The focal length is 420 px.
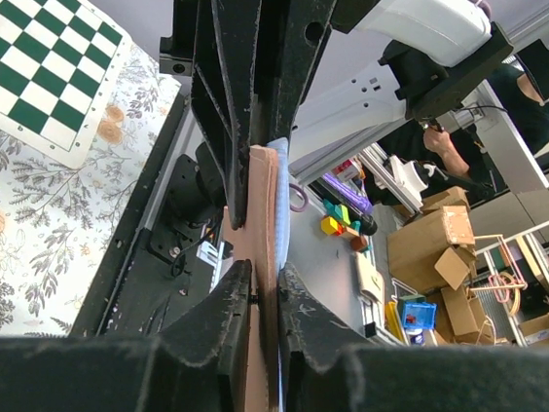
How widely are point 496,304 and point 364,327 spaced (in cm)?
348.6

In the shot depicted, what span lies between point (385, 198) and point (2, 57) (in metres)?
1.29

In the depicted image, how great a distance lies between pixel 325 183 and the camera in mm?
985

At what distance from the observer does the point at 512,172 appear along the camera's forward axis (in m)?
0.99

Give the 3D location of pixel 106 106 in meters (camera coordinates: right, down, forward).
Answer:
(-0.240, -0.141, 0.595)

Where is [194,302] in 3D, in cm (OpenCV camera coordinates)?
(-10.4, 12.4, 53.5)

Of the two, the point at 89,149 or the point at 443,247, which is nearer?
the point at 89,149

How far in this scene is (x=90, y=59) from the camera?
2.017 ft

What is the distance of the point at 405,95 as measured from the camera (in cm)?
47.2

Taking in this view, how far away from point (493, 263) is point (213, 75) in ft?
14.85

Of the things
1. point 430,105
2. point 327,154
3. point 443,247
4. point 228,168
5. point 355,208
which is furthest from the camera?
point 443,247

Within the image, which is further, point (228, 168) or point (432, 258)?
point (432, 258)

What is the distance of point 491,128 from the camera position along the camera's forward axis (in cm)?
99.2

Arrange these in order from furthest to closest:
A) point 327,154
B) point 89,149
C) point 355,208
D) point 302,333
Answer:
point 355,208 → point 327,154 → point 89,149 → point 302,333

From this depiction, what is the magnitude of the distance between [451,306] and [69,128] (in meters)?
3.50

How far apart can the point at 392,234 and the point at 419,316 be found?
3.080ft

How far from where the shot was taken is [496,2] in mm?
695

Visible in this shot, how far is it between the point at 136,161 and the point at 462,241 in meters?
3.05

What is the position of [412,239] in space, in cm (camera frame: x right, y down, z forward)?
(110.5, 26.9, 337.2)

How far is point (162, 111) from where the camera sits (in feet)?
2.26

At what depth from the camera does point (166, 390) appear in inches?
1.69

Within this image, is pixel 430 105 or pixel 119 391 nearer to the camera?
pixel 119 391

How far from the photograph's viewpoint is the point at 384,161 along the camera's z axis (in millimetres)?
1517
